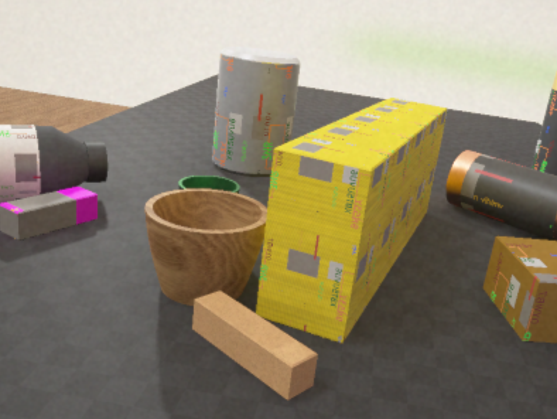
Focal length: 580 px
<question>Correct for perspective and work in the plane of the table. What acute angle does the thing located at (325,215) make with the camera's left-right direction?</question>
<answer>Around 66 degrees.</answer>
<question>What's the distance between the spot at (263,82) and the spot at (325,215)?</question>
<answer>Around 0.26 m.</answer>
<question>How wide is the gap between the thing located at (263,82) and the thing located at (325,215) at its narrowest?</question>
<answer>Around 0.09 m.</answer>
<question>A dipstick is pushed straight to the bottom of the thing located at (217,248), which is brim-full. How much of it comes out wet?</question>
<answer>Around 0.04 m.</answer>
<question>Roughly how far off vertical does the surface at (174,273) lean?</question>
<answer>Around 14 degrees.</answer>
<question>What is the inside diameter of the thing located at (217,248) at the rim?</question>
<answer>Around 0.06 m.</answer>
